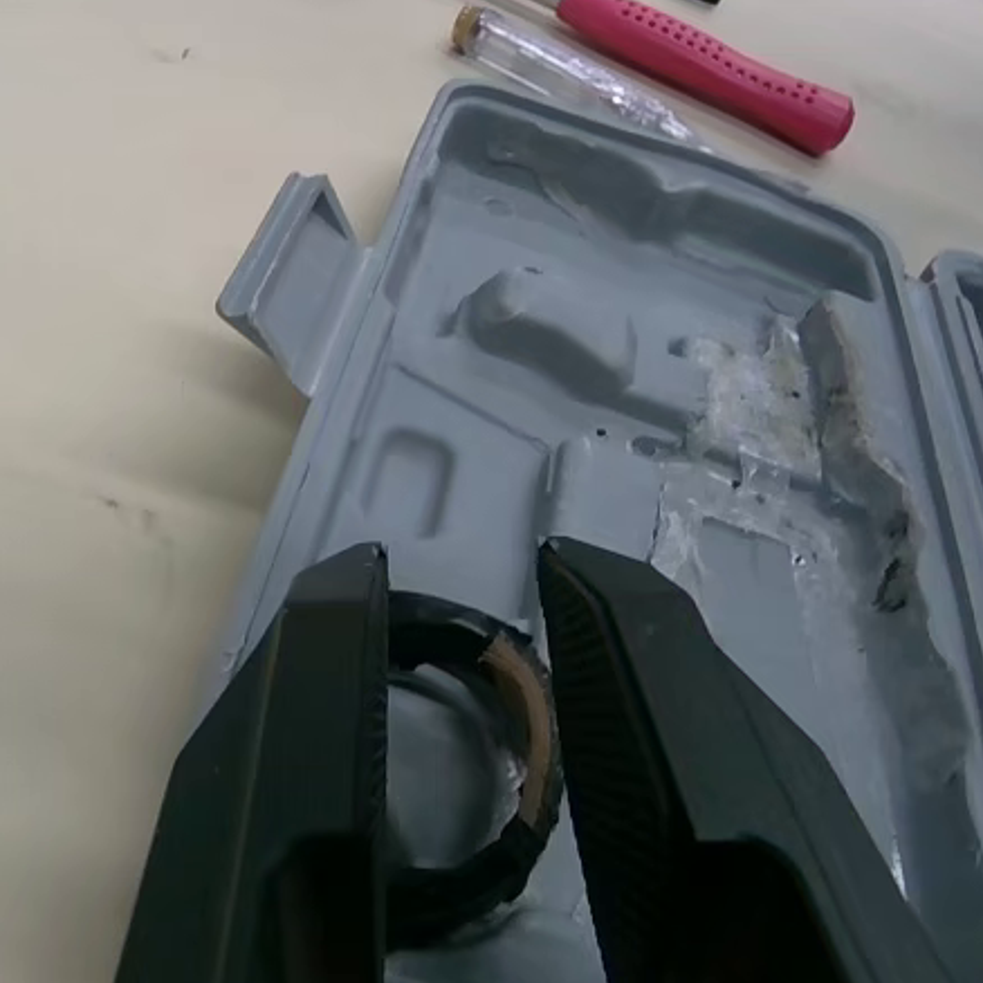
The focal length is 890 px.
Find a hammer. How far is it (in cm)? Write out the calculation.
Pixel: (811, 115)
Opposite edges: (630, 66), (657, 12)
Size in the image = sqrt((657 - 630)^2 + (66 - 12)^2) = 60 px
Actual size ≈ 1.8 cm
Depth = focal length * actual size / size in the image = 890 * 1.8 / 60 = 26.7 cm
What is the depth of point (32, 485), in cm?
14.5
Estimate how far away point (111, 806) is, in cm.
12.0
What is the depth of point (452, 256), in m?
0.188
